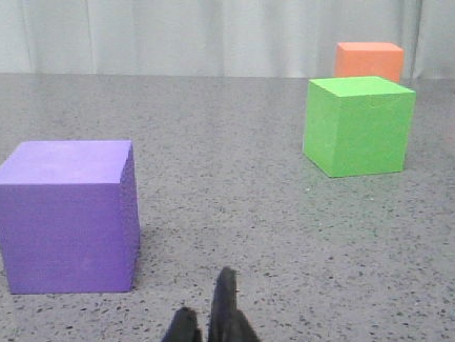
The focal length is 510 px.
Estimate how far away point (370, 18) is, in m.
0.69
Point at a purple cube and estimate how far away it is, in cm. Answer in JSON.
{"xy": [61, 195], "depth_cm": 23.3}
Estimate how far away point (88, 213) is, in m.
0.24
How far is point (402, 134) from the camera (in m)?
0.39
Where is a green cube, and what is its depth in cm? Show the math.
Position in the image: (357, 116)
Edge pixels: (305, 126), (409, 126)
Apparent size = 409 - 305 = 104 px
Physical size: about 8.1 cm
Depth = focal length * physical size / apparent size = 510 * 8.1 / 104 = 39.7 cm
